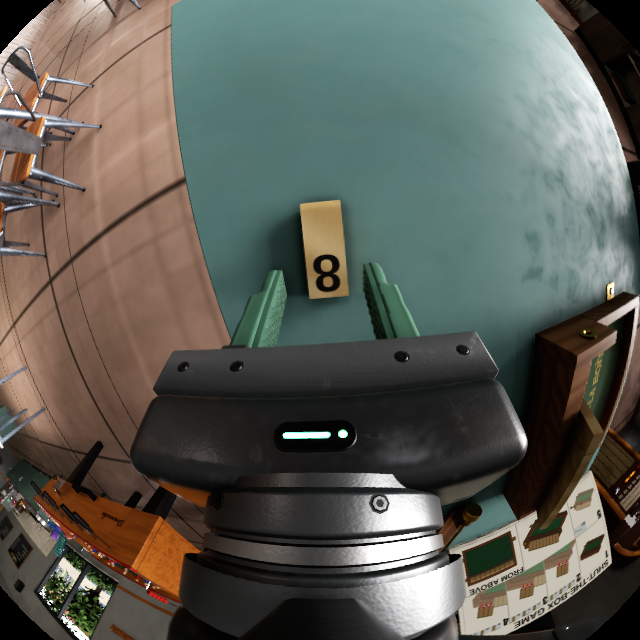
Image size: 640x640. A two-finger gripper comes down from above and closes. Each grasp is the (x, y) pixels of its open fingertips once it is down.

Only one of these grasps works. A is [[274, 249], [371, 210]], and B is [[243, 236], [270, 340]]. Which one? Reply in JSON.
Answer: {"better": "A", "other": "misses"}

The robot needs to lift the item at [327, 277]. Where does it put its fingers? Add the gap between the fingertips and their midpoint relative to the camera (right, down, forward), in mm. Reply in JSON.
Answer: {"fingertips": [[291, 252], [359, 246]], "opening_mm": 51, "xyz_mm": [4, -53, 183]}

